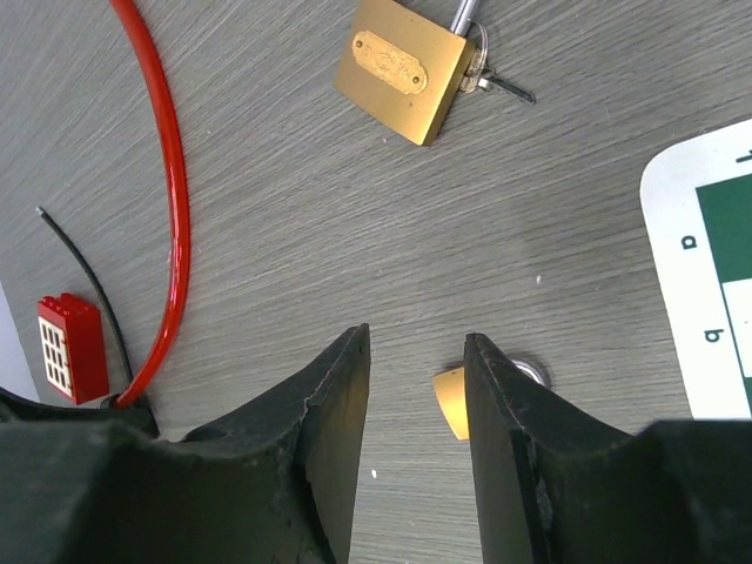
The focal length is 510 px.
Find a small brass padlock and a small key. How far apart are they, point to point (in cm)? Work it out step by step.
Small brass padlock: at (403, 61), depth ≈ 23.0 cm
Small key: at (490, 79), depth ≈ 22.4 cm
Gap in the image plane ≈ 4.0 cm
Depth gap = 23.0 − 22.4 = 0.6 cm
Distance = √(gap in the image plane² + depth gap²) = √(4.0² + 0.6²) = 4.0 cm
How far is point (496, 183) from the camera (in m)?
0.236
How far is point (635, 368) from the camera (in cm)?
21.7
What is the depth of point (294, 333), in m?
0.341
